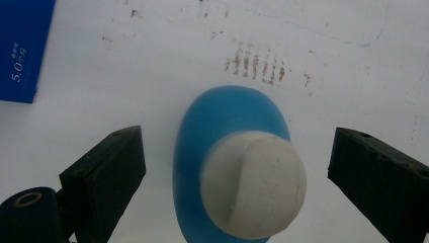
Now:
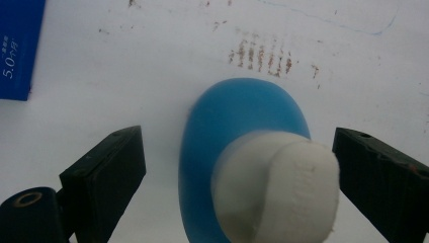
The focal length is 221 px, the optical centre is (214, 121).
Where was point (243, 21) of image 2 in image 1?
[239, 32]
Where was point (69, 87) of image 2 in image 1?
[72, 91]
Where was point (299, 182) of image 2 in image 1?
[267, 170]
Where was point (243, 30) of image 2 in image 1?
[239, 40]
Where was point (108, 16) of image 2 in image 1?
[112, 25]
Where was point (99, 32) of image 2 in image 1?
[103, 40]
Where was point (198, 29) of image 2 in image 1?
[196, 39]
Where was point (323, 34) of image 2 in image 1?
[314, 45]
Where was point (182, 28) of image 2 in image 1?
[181, 37]
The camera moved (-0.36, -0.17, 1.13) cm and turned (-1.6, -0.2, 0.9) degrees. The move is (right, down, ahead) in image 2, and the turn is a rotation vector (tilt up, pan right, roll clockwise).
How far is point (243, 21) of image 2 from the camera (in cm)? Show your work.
Match in image 1: (239, 32)
Lens distortion: small
Corrected for the turn = (239, 32) rotated by (1.6, 0.2, -0.9) degrees = (239, 24)
Parallax in x = 239 − 243 = -4 px, too small to triangulate
Estimated depth ≈ 24.0 cm
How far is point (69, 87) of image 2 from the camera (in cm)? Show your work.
Match in image 1: (72, 91)
Lens distortion: small
Corrected for the turn = (72, 91) rotated by (1.6, 0.2, -0.9) degrees = (72, 87)
Parallax in x = 72 − 69 = 3 px, too small to triangulate
Estimated depth ≈ 22.1 cm
